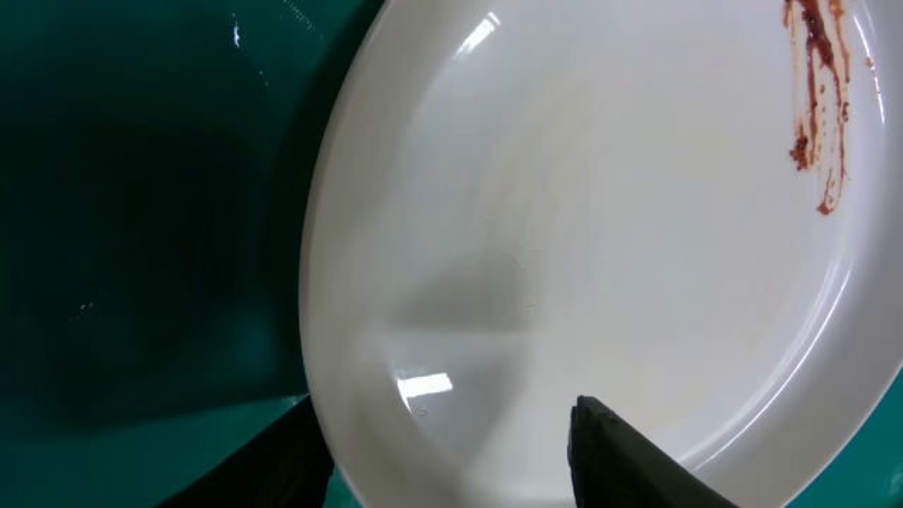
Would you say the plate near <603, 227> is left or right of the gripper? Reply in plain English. For alignment with the plate near <603, 227>, the direction of travel is right.
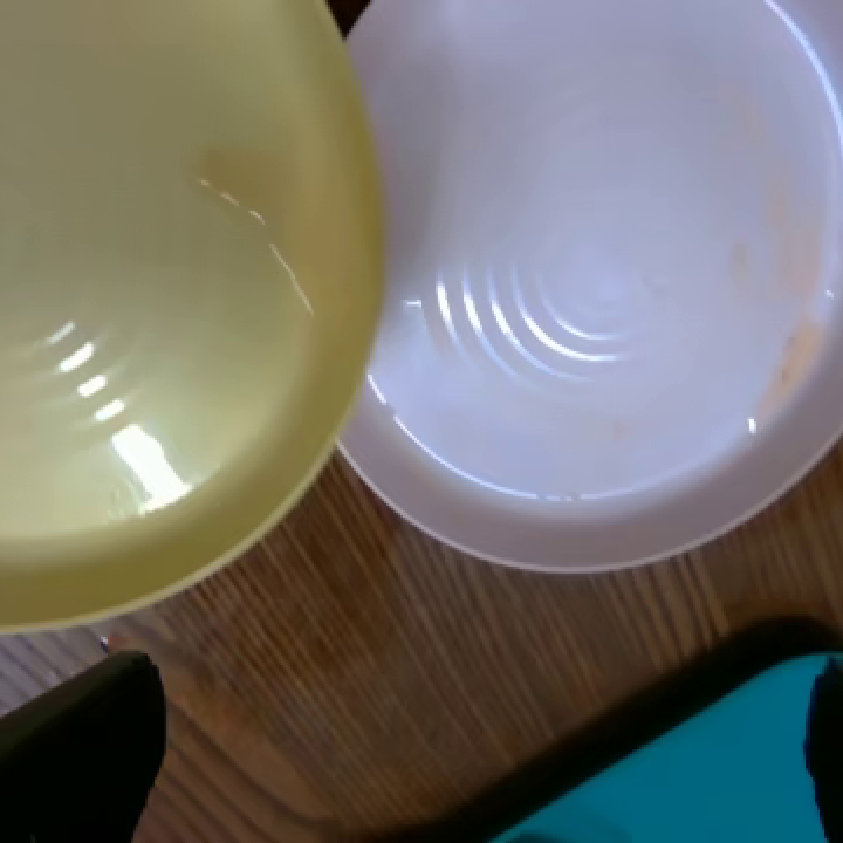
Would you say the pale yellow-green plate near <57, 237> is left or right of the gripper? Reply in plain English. For alignment with the pale yellow-green plate near <57, 237>, the direction of travel is left.
